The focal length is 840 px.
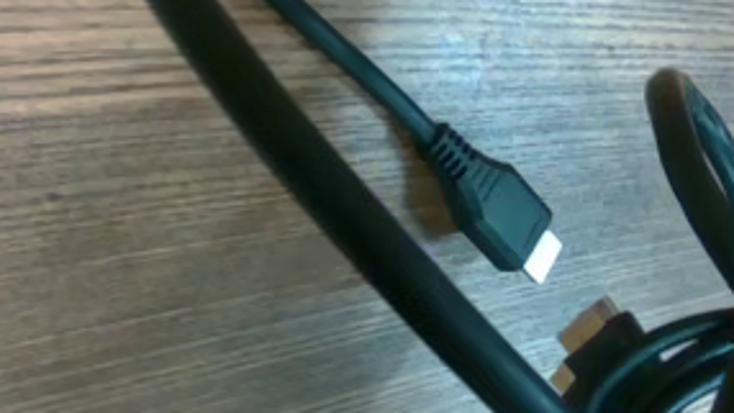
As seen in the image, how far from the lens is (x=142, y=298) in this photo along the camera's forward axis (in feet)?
0.599

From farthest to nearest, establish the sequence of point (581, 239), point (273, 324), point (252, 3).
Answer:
point (581, 239), point (273, 324), point (252, 3)

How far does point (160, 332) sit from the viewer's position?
0.612 feet

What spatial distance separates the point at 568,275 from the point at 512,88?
66mm

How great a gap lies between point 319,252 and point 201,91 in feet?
0.160

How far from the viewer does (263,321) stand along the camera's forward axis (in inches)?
7.87

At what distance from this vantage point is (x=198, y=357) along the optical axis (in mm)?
193

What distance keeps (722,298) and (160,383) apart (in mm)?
210

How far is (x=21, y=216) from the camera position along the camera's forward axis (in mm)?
165

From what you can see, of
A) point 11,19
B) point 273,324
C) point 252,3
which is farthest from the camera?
point 273,324

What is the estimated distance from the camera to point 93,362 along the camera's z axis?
180mm

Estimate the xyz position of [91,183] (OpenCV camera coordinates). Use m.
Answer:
(-0.054, -0.004, 0.170)

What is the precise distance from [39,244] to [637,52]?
16.8 cm

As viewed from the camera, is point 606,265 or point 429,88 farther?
point 606,265

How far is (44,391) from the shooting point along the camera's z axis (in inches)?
6.97

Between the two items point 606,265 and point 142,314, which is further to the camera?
point 606,265

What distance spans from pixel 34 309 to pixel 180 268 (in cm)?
3.0

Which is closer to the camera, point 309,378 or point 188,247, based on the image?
point 188,247

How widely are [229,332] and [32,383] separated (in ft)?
0.140

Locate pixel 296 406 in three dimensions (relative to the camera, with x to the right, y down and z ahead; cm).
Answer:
(-1.8, 5.1, 21.2)

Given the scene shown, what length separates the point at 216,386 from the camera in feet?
0.649

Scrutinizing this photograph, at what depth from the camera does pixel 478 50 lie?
210 mm

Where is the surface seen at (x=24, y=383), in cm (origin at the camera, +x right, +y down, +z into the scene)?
(-7.0, 3.6, 17.4)
